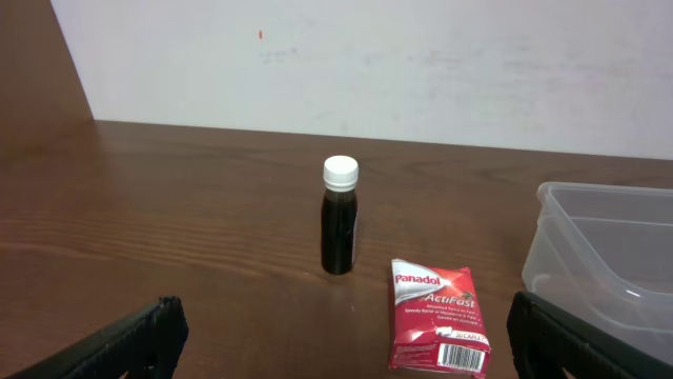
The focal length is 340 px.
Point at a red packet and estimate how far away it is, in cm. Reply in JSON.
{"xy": [440, 341], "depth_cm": 24.1}
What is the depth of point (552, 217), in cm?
26.6
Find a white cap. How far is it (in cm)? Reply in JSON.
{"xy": [340, 174], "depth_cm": 28.4}
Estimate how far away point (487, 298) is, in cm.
31.3
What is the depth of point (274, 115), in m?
0.614
